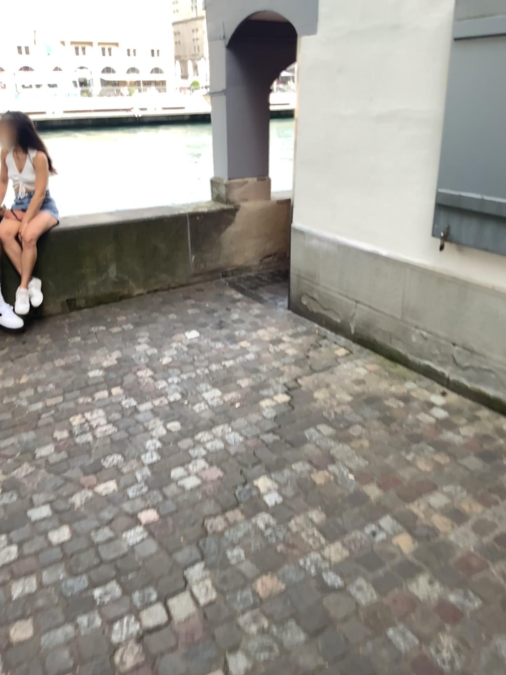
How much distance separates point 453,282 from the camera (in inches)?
121

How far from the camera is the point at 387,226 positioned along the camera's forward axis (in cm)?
345

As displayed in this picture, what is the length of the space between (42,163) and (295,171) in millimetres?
2028

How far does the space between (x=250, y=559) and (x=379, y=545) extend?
485mm

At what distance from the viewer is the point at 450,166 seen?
9.50ft

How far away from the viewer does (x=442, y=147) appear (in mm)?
2959

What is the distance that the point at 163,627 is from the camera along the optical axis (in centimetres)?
180

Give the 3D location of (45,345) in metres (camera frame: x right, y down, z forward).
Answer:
(-1.48, 0.11, 4.00)

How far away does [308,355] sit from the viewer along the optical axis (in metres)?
3.67

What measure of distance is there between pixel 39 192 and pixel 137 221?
0.81 m

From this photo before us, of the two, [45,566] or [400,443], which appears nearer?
[45,566]

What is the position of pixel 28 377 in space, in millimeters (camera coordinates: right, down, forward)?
(-1428, 301, 3576)

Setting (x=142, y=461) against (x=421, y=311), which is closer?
(x=142, y=461)

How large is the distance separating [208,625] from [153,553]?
1.34 ft

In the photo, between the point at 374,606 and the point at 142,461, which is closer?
the point at 374,606

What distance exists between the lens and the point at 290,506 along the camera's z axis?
2322mm

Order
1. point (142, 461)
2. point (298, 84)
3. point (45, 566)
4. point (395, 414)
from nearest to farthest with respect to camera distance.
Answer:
point (45, 566) < point (142, 461) < point (395, 414) < point (298, 84)

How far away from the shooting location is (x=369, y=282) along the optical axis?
369cm

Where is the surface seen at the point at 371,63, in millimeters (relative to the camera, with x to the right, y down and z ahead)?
(705, -1572, 3291)

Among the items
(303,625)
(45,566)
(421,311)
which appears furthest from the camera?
(421,311)

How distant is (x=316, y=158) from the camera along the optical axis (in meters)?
3.92

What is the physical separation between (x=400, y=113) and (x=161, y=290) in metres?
2.61

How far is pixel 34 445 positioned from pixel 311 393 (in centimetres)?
152
